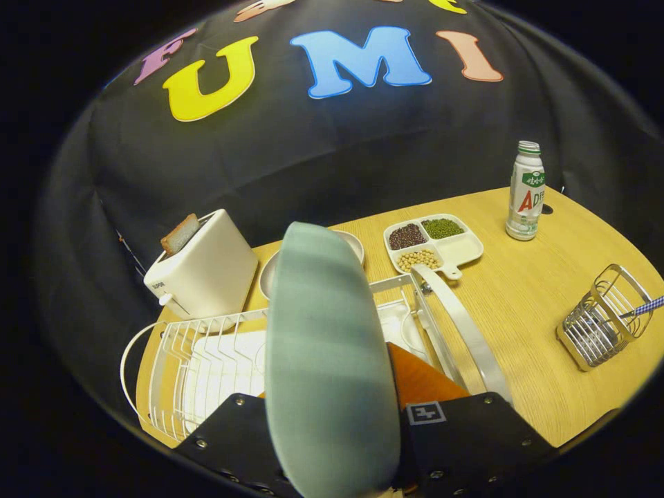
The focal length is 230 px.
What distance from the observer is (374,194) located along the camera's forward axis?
63.2 centimetres

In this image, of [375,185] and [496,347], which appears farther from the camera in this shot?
[375,185]

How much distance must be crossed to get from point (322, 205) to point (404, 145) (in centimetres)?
30.9

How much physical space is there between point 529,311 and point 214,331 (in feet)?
1.518

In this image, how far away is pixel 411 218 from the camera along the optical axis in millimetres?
495

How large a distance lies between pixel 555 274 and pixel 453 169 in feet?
1.632

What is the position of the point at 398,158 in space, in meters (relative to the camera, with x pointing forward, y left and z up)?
(0.575, -0.179, 0.299)

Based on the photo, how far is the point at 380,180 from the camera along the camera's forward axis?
61.0 cm

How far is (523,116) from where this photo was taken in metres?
0.427

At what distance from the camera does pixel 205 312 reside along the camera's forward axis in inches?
11.71

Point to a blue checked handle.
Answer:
(656, 302)

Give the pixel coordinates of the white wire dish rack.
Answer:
[195,359]

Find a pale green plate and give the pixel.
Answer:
(326,352)

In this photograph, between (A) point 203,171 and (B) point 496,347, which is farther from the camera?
(A) point 203,171

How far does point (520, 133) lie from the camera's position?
47.2 cm

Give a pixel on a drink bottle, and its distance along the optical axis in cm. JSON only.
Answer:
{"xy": [526, 194], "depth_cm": 25.9}

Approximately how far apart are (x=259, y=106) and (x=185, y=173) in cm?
30.1

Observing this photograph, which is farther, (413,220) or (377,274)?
(413,220)

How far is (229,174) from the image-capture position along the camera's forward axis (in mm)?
563

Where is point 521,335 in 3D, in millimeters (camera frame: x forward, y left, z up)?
(175, -217, -115)

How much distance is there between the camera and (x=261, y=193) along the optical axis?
605mm

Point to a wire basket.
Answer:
[600,318]

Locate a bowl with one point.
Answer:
[351, 242]
